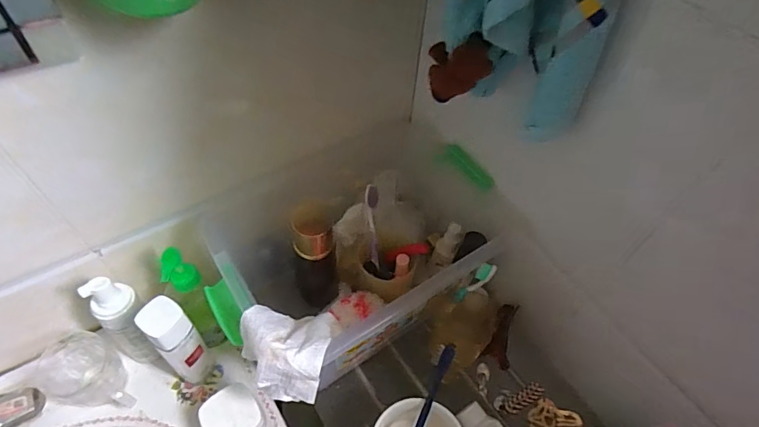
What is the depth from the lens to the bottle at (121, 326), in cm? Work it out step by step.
Edges: (96, 277), (152, 362)
Real size across the line of sight ≈ 11.9 cm
Size in pixels = √((152 - 96)² + (362 - 277)²) = 102 px
Focal length ≈ 440 px
Distance from the camera = focal length · real size / size in pixels = 440 · 11.9 / 102 = 51.3 cm
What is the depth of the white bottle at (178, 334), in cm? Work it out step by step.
Edges: (147, 303), (206, 377)
Real size across the line of sight ≈ 10.9 cm
Size in pixels = √((206 - 147)² + (377 - 303)²) = 95 px
Distance from the camera = focal length · real size / size in pixels = 440 · 10.9 / 95 = 50.5 cm
